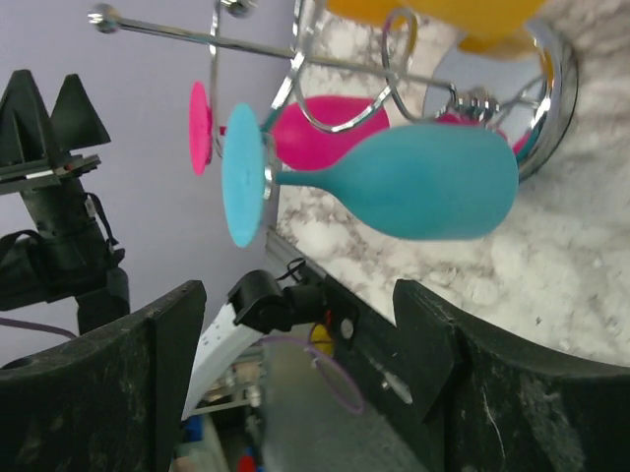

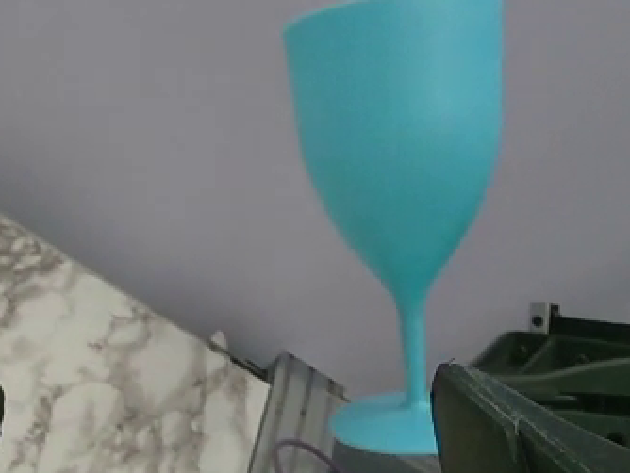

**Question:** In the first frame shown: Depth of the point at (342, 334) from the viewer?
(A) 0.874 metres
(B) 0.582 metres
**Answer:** (B) 0.582 metres

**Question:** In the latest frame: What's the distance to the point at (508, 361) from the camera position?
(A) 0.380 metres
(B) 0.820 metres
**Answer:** (A) 0.380 metres

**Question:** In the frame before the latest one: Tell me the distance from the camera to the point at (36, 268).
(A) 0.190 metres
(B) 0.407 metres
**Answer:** (B) 0.407 metres

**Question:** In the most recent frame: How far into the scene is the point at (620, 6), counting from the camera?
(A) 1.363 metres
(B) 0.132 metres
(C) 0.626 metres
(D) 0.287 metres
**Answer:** (C) 0.626 metres

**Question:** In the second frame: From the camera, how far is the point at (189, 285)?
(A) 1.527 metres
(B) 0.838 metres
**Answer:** (B) 0.838 metres

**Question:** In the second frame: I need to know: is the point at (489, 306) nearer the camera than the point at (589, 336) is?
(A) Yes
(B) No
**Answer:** (B) No

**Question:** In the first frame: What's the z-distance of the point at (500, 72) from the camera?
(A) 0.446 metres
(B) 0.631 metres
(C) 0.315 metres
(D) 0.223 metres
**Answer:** (C) 0.315 metres

